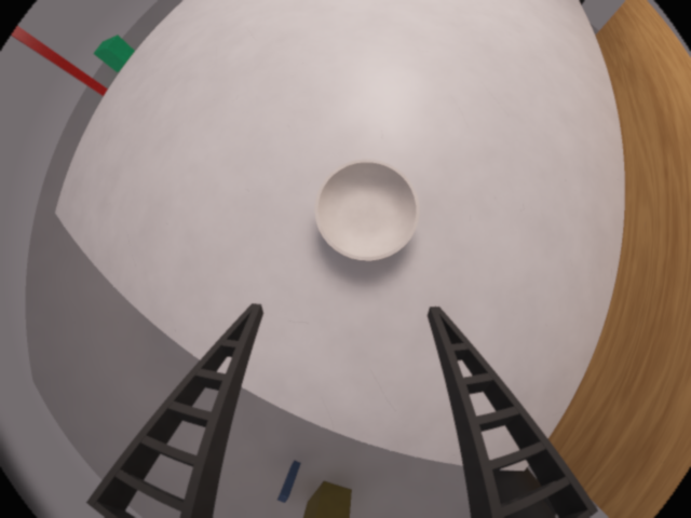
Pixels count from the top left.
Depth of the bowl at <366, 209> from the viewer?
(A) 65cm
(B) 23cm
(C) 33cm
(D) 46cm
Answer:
B
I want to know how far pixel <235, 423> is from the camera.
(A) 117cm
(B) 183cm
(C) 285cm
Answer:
A
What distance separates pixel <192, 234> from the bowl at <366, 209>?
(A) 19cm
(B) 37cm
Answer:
A
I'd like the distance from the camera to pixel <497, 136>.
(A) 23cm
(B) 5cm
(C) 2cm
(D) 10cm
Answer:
A
